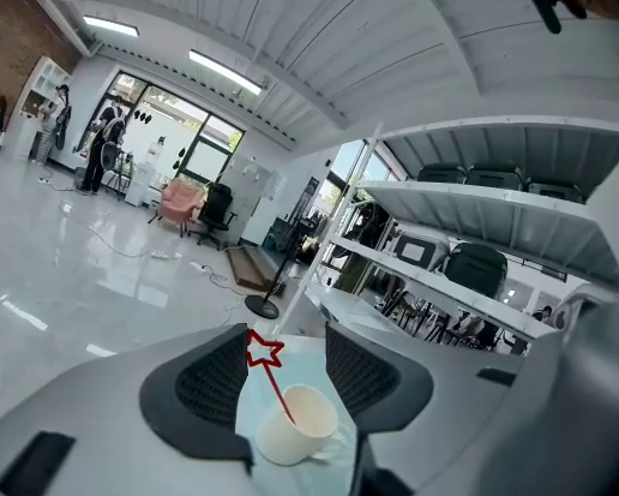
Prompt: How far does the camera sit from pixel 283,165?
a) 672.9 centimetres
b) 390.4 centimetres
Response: b)

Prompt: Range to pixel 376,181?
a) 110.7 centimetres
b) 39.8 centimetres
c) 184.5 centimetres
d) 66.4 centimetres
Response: a)

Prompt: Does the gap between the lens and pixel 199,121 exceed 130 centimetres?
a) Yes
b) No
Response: a)

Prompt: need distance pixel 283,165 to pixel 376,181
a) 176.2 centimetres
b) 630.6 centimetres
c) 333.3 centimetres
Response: c)

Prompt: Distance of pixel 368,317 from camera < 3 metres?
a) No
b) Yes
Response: b)

